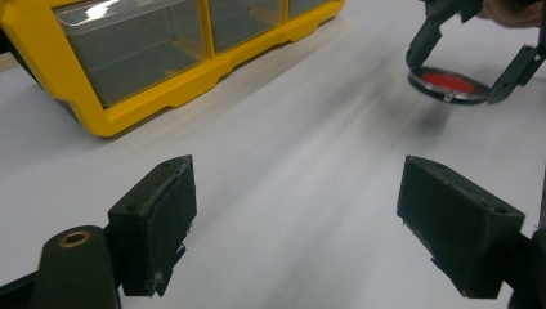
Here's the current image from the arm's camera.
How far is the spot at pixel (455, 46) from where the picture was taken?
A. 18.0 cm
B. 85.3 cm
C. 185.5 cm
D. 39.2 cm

D.

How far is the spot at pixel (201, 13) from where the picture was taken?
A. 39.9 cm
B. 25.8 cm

B.

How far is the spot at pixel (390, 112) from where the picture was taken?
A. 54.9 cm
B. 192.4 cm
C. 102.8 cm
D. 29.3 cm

D.

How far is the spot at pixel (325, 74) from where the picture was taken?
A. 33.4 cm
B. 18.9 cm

A.

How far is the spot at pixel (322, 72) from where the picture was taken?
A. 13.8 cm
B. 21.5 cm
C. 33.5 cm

C.

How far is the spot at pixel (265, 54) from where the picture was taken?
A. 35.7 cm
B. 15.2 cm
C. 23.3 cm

A.

